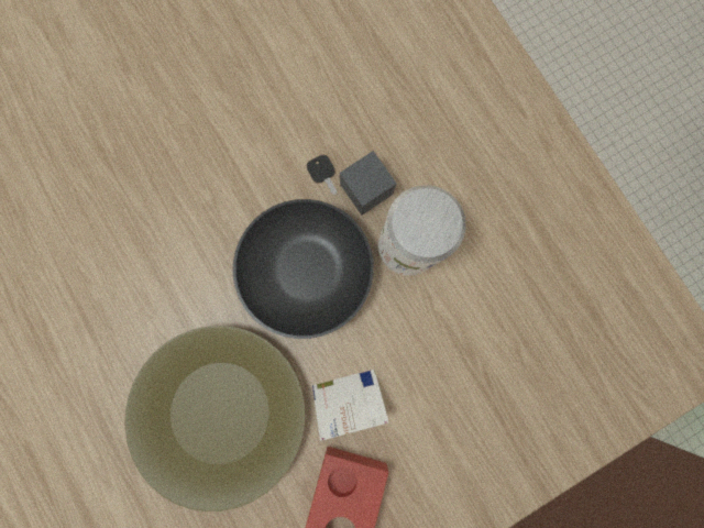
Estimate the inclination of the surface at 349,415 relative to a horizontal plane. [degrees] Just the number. 41
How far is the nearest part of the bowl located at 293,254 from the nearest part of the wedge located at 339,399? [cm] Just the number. 5.8
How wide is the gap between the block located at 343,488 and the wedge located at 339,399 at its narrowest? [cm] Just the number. 1.7
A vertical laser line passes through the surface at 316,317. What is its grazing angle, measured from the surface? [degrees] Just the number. 51
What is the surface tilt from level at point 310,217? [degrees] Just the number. 45
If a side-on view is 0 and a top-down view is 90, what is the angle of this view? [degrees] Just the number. 83
